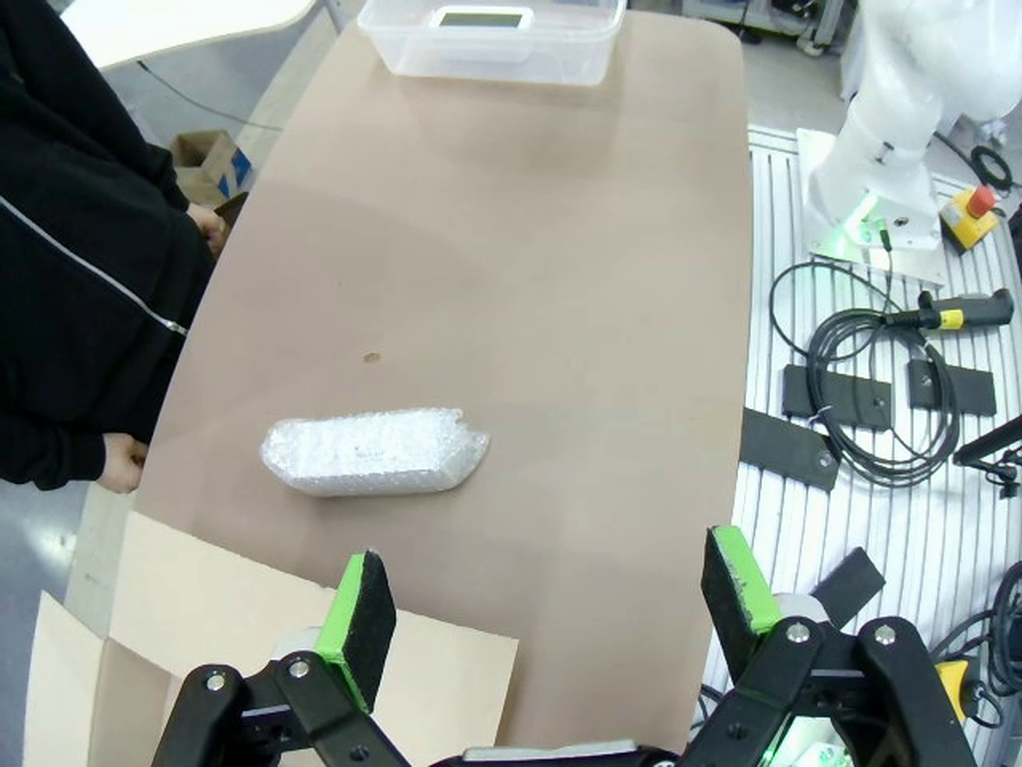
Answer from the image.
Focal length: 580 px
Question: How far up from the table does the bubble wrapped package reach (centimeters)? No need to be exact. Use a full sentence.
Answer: In this pose, the height of the bubble wrapped package is 8 cm.

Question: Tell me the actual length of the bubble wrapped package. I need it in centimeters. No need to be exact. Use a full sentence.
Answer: The true length of the bubble wrapped package, not its pixel size, is 19 cm.

